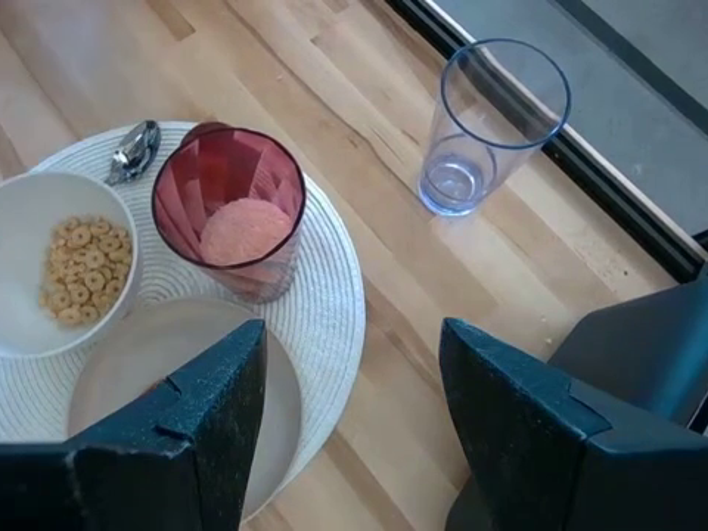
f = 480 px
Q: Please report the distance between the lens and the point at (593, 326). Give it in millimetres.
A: 379
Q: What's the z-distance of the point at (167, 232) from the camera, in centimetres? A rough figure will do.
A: 27
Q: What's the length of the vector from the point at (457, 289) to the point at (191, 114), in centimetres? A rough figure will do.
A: 31
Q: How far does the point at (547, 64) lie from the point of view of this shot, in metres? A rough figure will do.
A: 0.33
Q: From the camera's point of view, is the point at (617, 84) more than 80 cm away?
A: yep
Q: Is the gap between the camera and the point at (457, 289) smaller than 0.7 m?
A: yep
